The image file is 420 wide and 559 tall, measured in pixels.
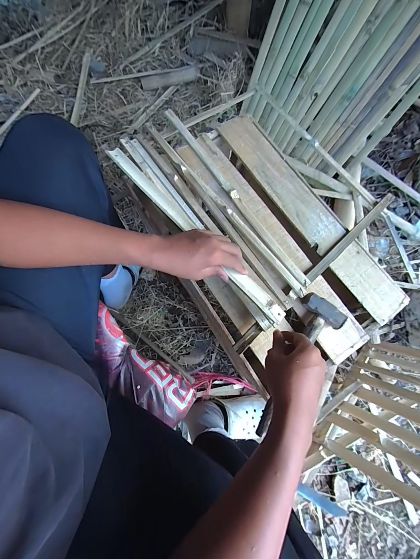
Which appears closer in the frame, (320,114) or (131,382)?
(131,382)

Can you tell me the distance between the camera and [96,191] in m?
0.419

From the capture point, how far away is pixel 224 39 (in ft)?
3.037

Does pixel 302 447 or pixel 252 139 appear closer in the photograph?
pixel 302 447

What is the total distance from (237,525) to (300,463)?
0.284 ft

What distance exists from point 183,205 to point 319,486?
0.907 m

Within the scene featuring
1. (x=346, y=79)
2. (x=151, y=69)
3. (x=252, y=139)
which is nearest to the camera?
(x=252, y=139)

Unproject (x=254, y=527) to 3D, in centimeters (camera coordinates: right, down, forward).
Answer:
(4.3, 24.2, 22.0)

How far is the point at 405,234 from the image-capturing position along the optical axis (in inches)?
32.99

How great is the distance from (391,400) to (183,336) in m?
0.621

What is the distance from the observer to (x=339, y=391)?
69.9 cm

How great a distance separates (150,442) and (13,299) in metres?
0.353

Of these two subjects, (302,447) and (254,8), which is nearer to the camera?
(302,447)

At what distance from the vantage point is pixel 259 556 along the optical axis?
21.3cm

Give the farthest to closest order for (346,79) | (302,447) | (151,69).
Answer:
(151,69) > (346,79) > (302,447)

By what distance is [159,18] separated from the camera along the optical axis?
91.1 cm

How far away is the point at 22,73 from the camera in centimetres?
86.5

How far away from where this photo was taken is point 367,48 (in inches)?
24.46

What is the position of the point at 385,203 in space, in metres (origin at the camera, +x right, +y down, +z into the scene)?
(0.409, -0.178, 0.526)

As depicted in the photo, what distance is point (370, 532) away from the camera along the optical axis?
0.665 metres

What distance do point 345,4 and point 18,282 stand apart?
1020 mm

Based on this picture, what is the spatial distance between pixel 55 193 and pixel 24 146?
0.077m

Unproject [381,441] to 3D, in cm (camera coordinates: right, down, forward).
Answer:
(41.9, 39.7, 55.2)
